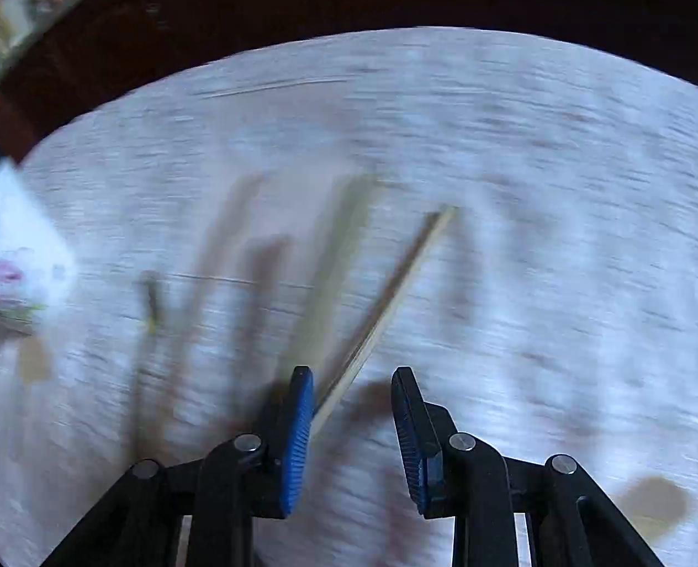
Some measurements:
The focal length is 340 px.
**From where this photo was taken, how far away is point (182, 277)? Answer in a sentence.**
The depth at point (182, 277) is 177mm.

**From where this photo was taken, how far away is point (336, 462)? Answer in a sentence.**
The depth at point (336, 462) is 121mm.

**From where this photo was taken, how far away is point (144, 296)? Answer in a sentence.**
The depth at point (144, 296) is 177mm.

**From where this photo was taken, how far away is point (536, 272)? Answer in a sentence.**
The depth at point (536, 272) is 145mm.

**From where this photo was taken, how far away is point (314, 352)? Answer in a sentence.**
The depth at point (314, 352) is 144mm.

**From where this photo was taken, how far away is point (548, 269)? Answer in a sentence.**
The depth at point (548, 269) is 144mm.

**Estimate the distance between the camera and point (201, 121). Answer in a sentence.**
Point (201, 121) sits 211mm from the camera.

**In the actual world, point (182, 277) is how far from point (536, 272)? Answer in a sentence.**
The actual distance between point (182, 277) and point (536, 272) is close to 186mm.

